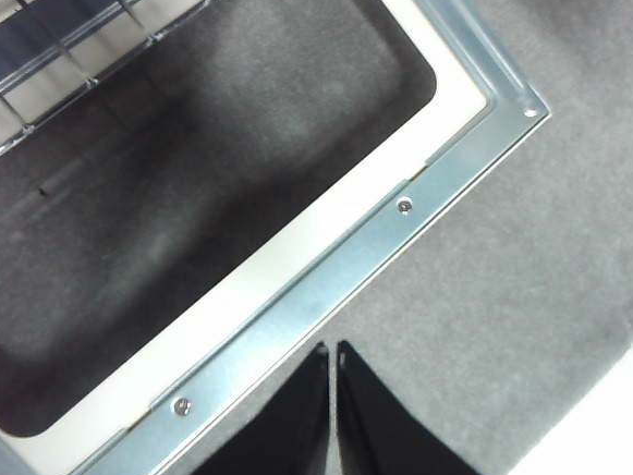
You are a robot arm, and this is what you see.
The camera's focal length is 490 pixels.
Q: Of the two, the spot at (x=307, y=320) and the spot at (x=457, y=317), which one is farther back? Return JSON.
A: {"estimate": "spot at (x=457, y=317)"}
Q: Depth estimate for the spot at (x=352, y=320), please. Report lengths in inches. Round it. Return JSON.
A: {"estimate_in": 10}
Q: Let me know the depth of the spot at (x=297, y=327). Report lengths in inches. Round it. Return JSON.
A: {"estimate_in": 8}
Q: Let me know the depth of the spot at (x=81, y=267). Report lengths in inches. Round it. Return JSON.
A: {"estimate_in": 9}
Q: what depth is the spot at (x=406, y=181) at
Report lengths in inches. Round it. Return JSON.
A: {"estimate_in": 9}
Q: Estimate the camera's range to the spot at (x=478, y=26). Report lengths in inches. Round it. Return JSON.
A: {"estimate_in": 9}
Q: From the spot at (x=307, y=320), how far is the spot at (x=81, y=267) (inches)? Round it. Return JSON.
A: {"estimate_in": 4}
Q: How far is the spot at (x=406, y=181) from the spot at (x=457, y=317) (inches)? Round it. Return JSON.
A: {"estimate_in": 4}
